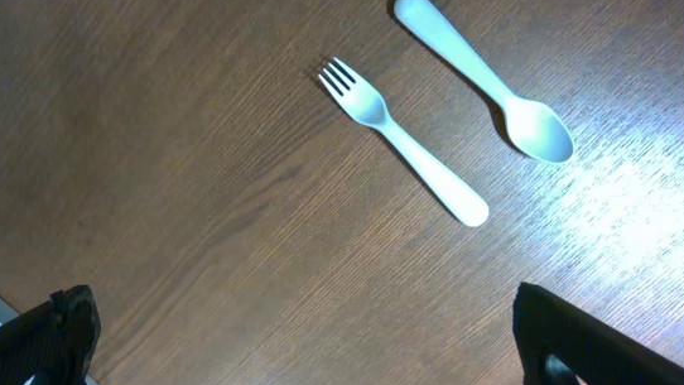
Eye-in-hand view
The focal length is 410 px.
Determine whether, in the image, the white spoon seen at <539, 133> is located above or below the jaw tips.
above
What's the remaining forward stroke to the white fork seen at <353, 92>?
21.3 centimetres
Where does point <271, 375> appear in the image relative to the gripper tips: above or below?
below
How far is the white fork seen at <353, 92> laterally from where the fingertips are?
right: 4.0 centimetres
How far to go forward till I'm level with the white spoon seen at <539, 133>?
19.5 centimetres
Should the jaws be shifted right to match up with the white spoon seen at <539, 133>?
yes
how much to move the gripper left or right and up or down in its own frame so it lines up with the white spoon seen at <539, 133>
right: 16.9 centimetres; down: 3.0 centimetres
